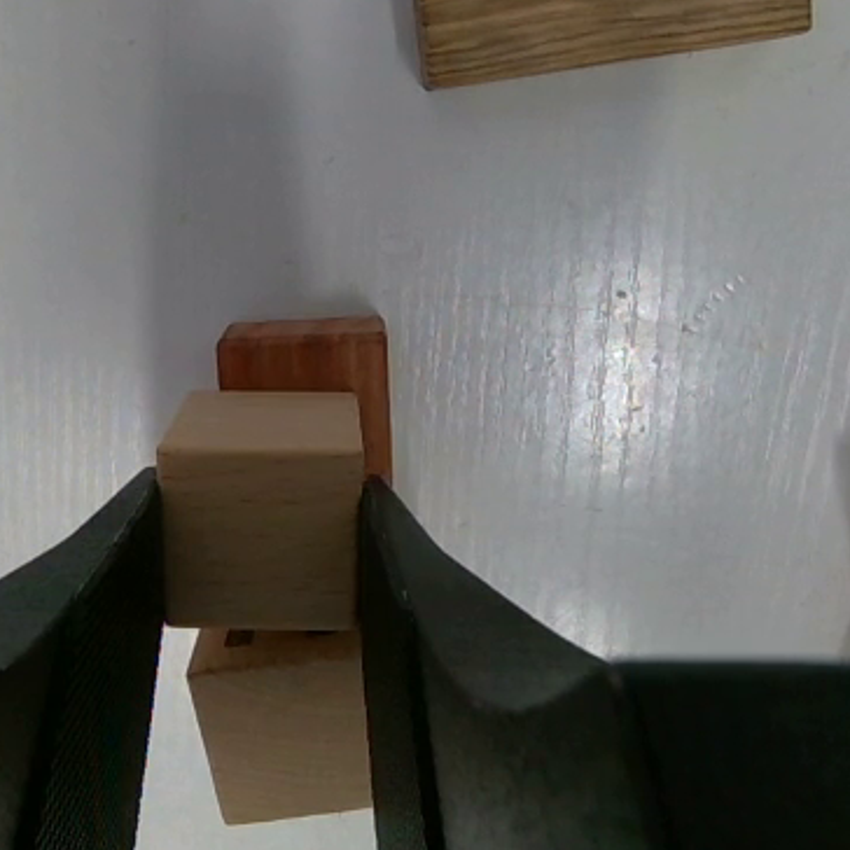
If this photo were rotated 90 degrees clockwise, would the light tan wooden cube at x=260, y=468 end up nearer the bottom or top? Top
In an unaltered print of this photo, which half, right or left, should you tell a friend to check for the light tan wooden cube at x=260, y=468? Left
